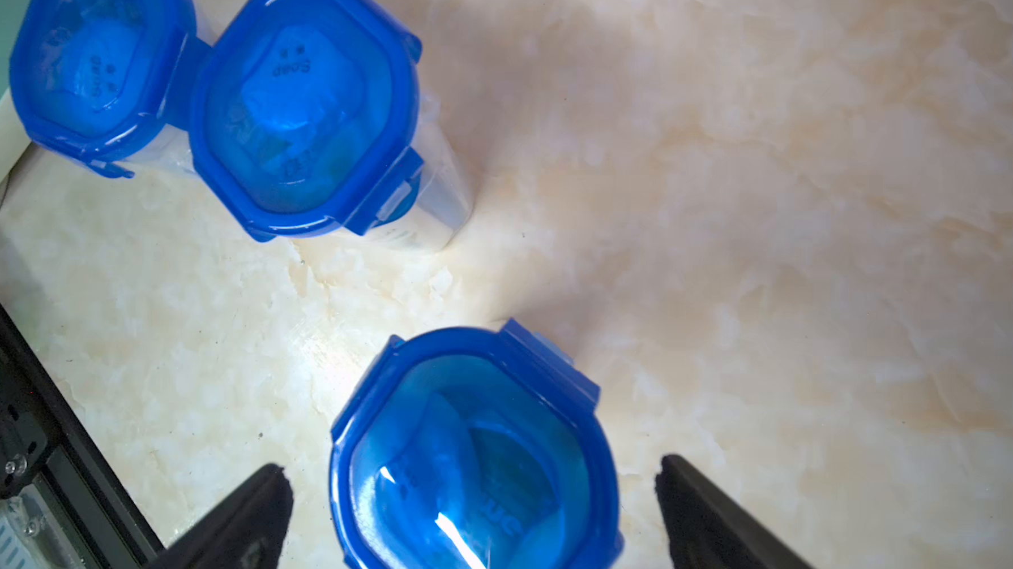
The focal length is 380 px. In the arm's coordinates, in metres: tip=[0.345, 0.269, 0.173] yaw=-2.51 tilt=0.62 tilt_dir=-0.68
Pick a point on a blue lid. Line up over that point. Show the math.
Blue lid: pixel (474, 539)
Going straight down, the gripper lands at: (485, 457)
Gap right in the image: about -0.003 m
Gap up in the image: about -0.021 m
Image right, in the arm's axes = (cos(yaw), sin(yaw)) = (cos(-2.51), sin(-2.51)) = (-0.807, -0.590)
Image up, in the arm's axes = (-sin(yaw), cos(yaw)) = (0.590, -0.807)
Move = gap right * image right + gap up * image up = -0.003 * (-0.807, -0.590) + (-0.021) * (0.590, -0.807) = (-0.010, 0.019) m
Goal = tip + move = (0.345, 0.269) + (-0.010, 0.019) = (0.335, 0.288) m
Distance to move = sqrt((-0.010)^2 + 0.019^2) = 0.021 m
Lined up before moving (within 0.02 m)? 0.021 >= 0.02, so no
